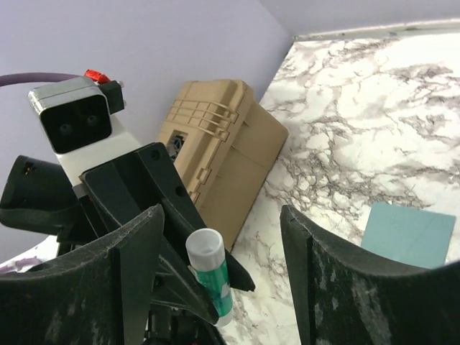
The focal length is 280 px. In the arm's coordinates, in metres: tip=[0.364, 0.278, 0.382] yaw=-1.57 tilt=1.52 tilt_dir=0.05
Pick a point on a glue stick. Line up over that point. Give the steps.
Glue stick: at (205, 242)
Where the gripper would land: (426, 307)
Offset right in the image ≈ -0.013 m
Offset up in the image ≈ -0.013 m (measured parallel to the ground, though from here the point appears above the landing spot)
Image right, in the arm's axes = (cos(yaw), sin(yaw)) = (cos(-1.57), sin(-1.57)) = (0.001, -1.000)
Image up, in the arm's axes = (-sin(yaw), cos(yaw)) = (1.000, 0.001)
Move = offset right * image right + offset up * image up = -0.013 * (0.001, -1.000) + (-0.013) * (1.000, 0.001) = (-0.013, 0.013) m
Goal = tip + move = (0.364, 0.278) + (-0.013, 0.013) = (0.351, 0.291) m
Distance to move = sqrt((-0.013)^2 + 0.013^2) = 0.018 m
Already lined up (within 0.02 m)? 0.018 < 0.02, so yes
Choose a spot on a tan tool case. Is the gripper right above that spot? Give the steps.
Tan tool case: at (224, 141)
Where the gripper would land: (426, 307)
Offset right in the image ≈ -0.190 m
Offset up in the image ≈ 0.295 m
Image right, in the arm's axes = (cos(yaw), sin(yaw)) = (cos(-1.57), sin(-1.57)) = (0.001, -1.000)
Image up, in the arm's axes = (-sin(yaw), cos(yaw)) = (1.000, 0.001)
Move = offset right * image right + offset up * image up = -0.190 * (0.001, -1.000) + 0.295 * (1.000, 0.001) = (0.295, 0.190) m
Goal = tip + move = (0.364, 0.278) + (0.295, 0.190) = (0.659, 0.468) m
Distance to move = sqrt(0.295^2 + 0.190^2) = 0.351 m
Lined up (within 0.02 m)? 0.351 >= 0.02, so no
